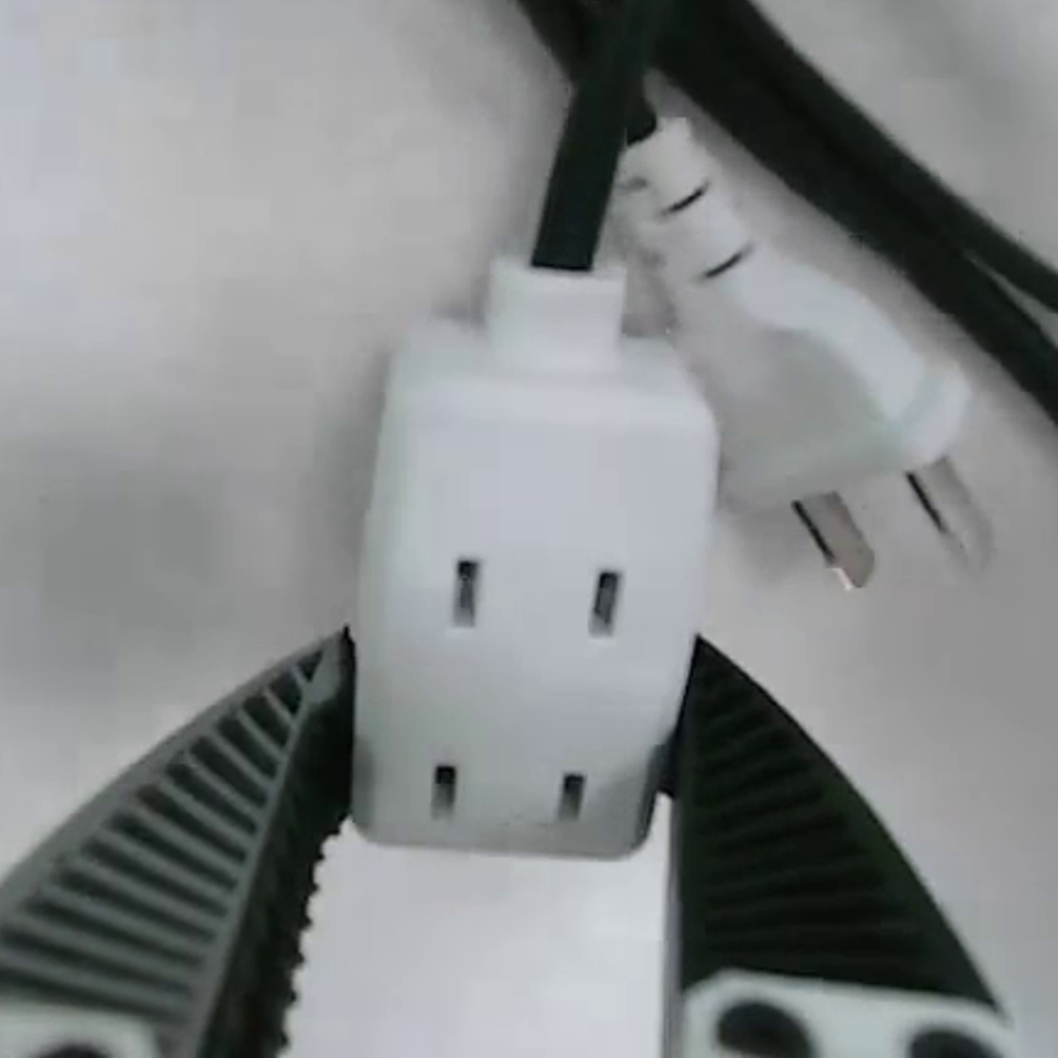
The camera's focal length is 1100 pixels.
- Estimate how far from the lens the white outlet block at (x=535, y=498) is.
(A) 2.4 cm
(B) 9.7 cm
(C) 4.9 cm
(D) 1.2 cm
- (B)
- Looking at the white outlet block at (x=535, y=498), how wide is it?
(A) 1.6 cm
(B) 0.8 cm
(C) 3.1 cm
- (C)
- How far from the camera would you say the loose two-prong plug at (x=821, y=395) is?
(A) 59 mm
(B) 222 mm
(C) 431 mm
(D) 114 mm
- (D)
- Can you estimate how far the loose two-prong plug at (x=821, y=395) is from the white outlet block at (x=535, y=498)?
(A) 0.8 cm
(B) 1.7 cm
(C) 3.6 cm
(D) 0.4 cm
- (C)
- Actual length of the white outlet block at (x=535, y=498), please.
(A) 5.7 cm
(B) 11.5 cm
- (A)
